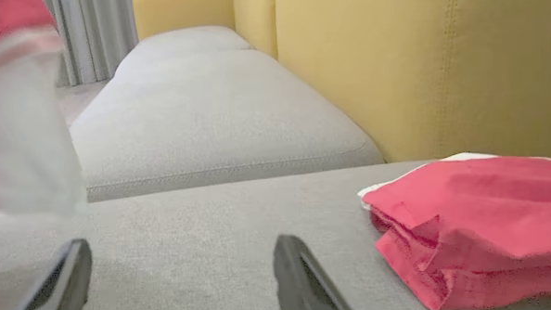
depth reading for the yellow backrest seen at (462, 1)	0.608 m
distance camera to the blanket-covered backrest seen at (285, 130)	no blanket-covered backrest visible
